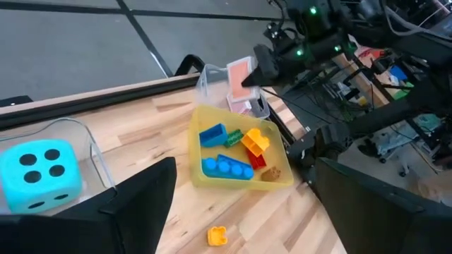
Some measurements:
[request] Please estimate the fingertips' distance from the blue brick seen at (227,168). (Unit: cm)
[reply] 38.9 centimetres
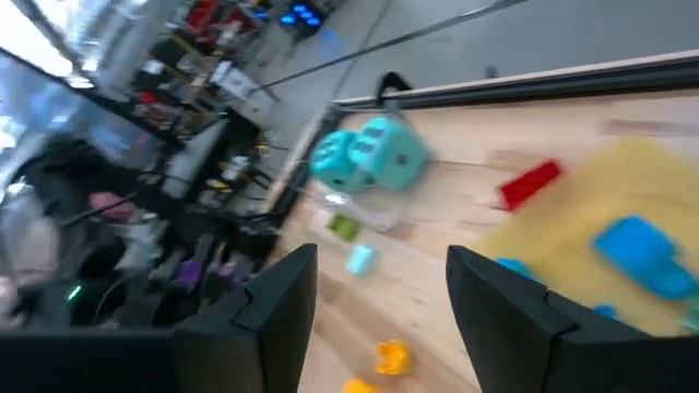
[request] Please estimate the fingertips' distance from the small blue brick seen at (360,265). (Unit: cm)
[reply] 39.8 centimetres
